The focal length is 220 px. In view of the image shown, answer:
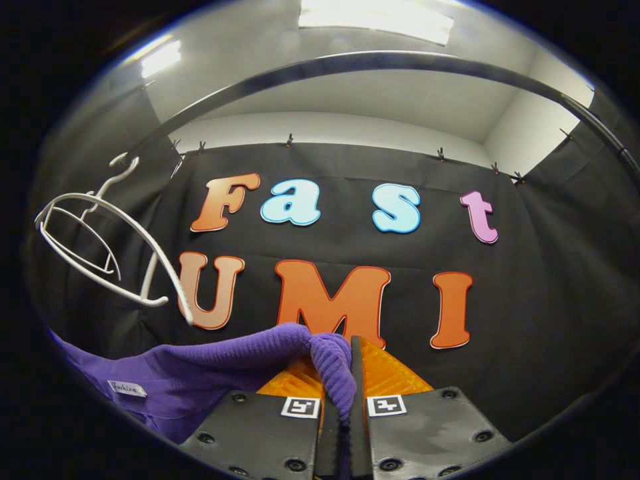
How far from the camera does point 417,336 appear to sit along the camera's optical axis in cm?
56.1

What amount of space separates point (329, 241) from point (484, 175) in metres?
0.96

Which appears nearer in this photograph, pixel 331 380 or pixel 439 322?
pixel 331 380

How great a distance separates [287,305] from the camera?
65.3 cm

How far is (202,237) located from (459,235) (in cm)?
108.8

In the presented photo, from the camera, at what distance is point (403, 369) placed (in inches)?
3.21

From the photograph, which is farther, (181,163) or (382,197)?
(181,163)

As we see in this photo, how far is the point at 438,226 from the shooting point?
73.2cm

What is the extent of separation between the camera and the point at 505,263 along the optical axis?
647 mm

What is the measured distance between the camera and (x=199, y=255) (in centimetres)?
81.8

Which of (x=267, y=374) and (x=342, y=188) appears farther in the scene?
(x=342, y=188)

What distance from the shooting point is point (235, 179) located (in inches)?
38.42

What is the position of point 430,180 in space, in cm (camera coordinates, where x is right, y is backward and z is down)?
(50.6, -86.4, -32.1)

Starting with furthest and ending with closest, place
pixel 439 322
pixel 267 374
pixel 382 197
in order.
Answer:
pixel 382 197 > pixel 439 322 > pixel 267 374

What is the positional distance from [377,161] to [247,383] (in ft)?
3.50

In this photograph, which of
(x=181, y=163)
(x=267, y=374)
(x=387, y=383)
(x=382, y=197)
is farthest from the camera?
(x=181, y=163)

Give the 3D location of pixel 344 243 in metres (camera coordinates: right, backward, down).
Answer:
(0.084, -0.732, 0.014)

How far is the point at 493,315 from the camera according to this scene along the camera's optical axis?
0.56m

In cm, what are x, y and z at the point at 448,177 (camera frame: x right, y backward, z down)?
(61.8, -86.6, -35.8)

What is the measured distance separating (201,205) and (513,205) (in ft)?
5.18

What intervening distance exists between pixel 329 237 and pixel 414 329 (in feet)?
1.51

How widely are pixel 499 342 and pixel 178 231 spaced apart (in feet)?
5.02

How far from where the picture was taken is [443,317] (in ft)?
1.90
